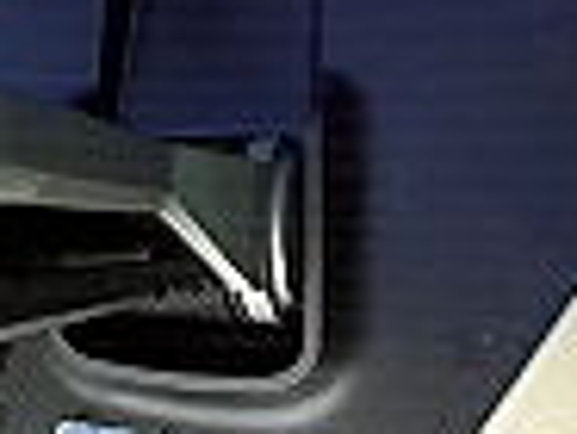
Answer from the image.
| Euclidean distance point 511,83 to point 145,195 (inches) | 11 |
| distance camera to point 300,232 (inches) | 15 |
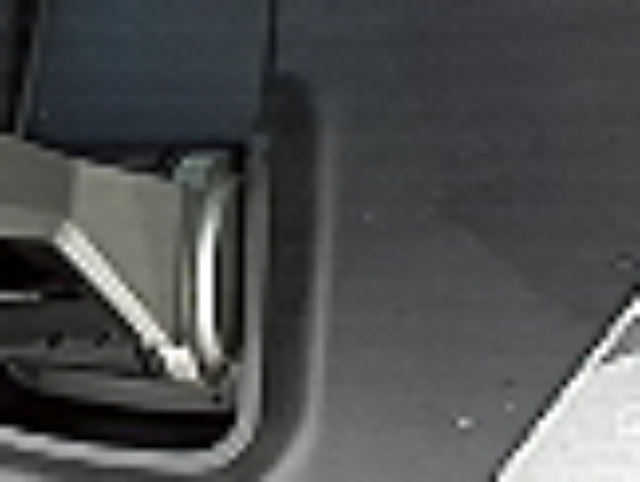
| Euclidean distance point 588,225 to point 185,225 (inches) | 8 |
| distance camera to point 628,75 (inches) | 16 |
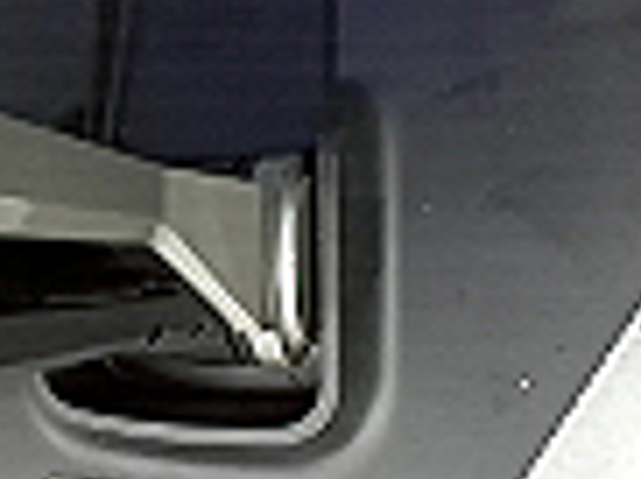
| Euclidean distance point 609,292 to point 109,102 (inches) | 15 |
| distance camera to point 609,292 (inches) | 15 |
